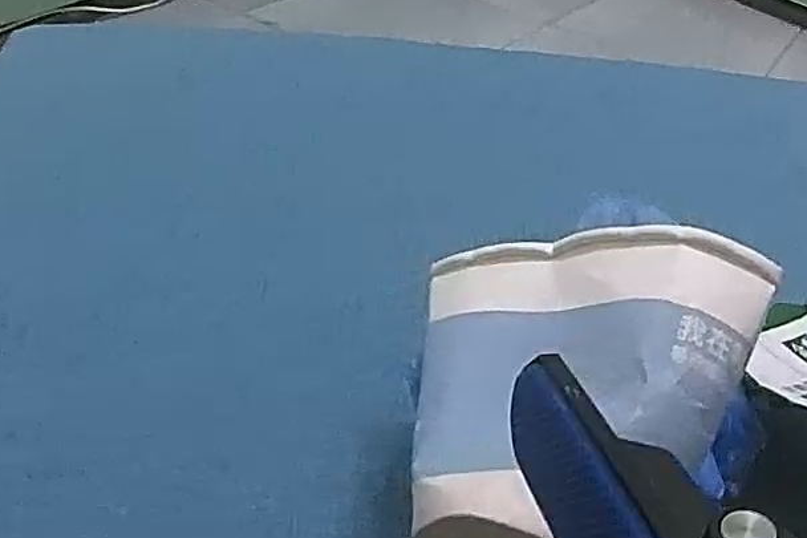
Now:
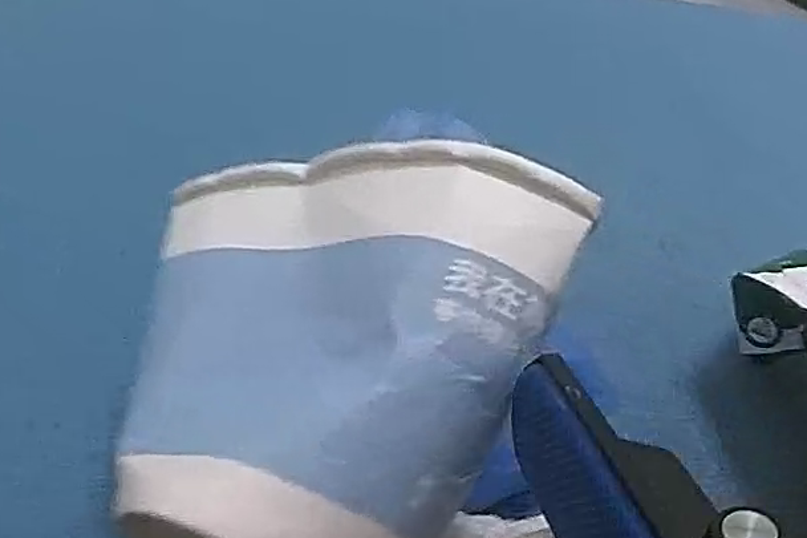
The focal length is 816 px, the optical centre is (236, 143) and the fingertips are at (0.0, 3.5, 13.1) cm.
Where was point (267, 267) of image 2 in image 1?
[529, 324]
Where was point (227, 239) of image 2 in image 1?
[490, 303]
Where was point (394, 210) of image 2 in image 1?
[632, 279]
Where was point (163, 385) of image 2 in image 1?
[444, 421]
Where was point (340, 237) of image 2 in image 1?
[590, 300]
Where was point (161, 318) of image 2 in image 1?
[433, 368]
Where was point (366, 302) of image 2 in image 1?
[619, 349]
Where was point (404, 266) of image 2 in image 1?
[645, 321]
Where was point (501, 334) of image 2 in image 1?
[717, 371]
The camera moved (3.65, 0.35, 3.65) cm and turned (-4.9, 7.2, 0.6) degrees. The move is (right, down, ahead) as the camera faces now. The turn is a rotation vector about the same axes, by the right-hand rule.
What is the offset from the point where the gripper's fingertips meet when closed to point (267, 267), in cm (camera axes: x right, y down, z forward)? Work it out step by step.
Match in image 1: (529, 324)
Lens distortion: too large to triangulate
Depth ≈ 13.6 cm
Right of the camera = (x - centre x) × depth / focal length = (267 - 236) × 13.6 / 816 = 0.5 cm
Down from the camera = (y - centre y) × depth / focal length = (267 - 143) × 13.6 / 816 = 2.1 cm
Offset = (right, down, depth) - fingertips = (0.5, 2.1, 13.6) - (0.0, 3.5, 13.1) = (0.5, -1.4, 0.5) cm
Between the fingers? maybe
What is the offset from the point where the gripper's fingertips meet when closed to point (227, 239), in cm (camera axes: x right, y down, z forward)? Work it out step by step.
Match in image 1: (490, 303)
Lens distortion: too large to triangulate
Depth ≈ 14.5 cm
Right of the camera = (x - centre x) × depth / focal length = (227 - 236) × 14.5 / 816 = -0.2 cm
Down from the camera = (y - centre y) × depth / focal length = (239 - 143) × 14.5 / 816 = 1.7 cm
Offset = (right, down, depth) - fingertips = (-0.2, 1.7, 14.5) - (0.0, 3.5, 13.1) = (-0.2, -1.8, 1.4) cm
Between the fingers? no
